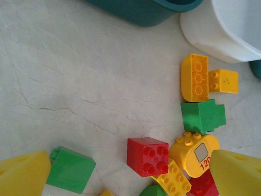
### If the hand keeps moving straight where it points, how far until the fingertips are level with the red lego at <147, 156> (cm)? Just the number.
4.7

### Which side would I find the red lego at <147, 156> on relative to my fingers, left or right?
right

